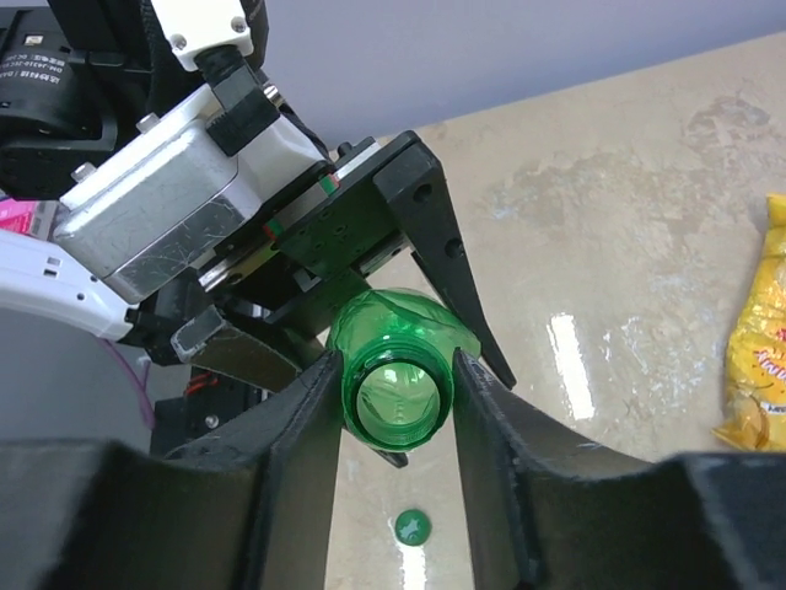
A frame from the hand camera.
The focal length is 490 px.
The lateral shift required before the jaws line up with the yellow snack packet is 10.6 inches right.
The along-axis distance from the fingertips to the yellow snack packet works out to 3.1 inches.
The camera is separated from the green bottle by 5.8 inches.
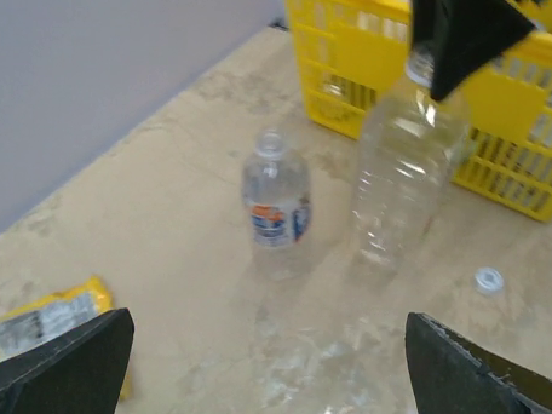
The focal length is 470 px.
The along-axis distance from the fingertips to the white cap at (272, 145) works out to 10.7 inches.
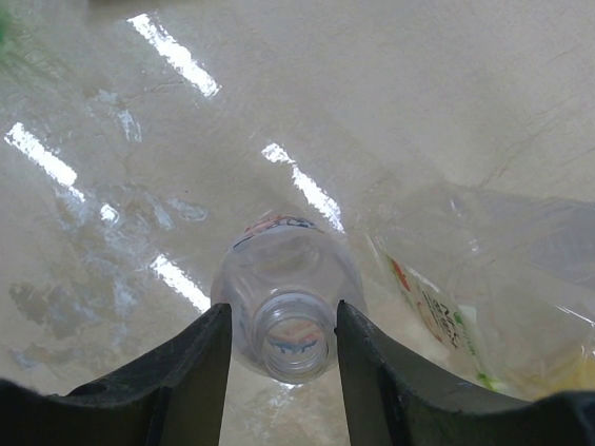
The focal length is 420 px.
The along-axis distance from the fingertips to the bottle at (283, 278) works out to 0.8 inches.
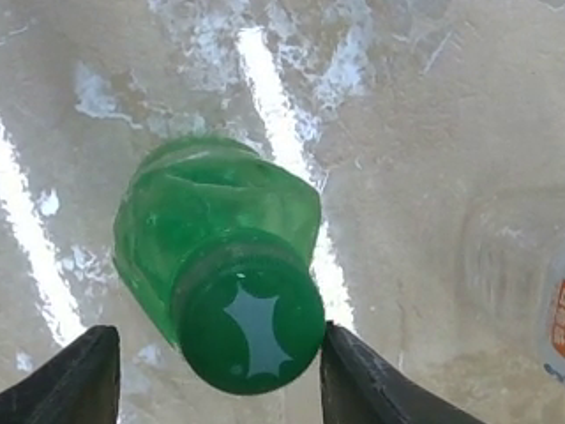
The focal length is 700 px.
The along-axis distance from the fingertips to the green bottle works out to 0.9 inches.
